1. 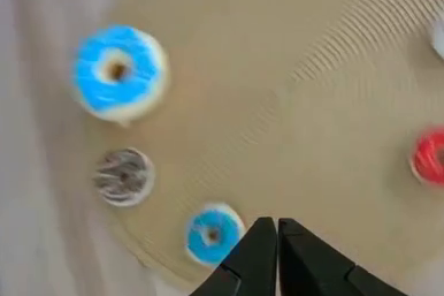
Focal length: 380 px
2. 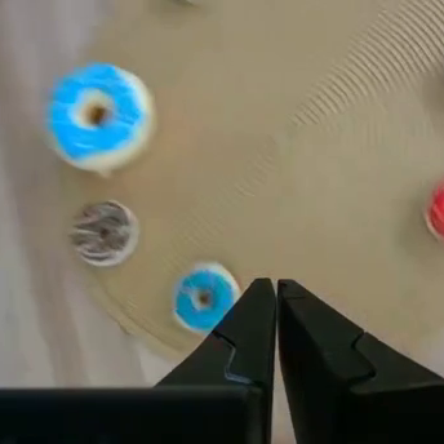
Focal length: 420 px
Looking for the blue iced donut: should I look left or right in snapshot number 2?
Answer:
left
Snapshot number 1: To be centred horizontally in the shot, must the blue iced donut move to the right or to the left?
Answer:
right
